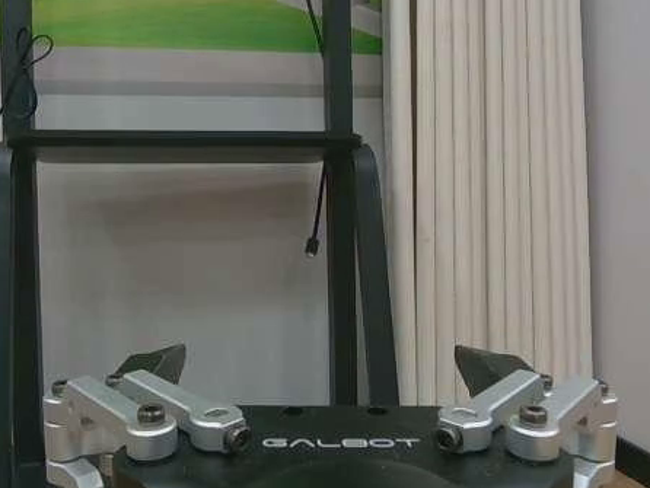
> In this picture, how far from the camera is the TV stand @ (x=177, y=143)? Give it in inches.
30.3 inches.
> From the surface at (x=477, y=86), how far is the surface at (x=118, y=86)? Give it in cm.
64.5 centimeters
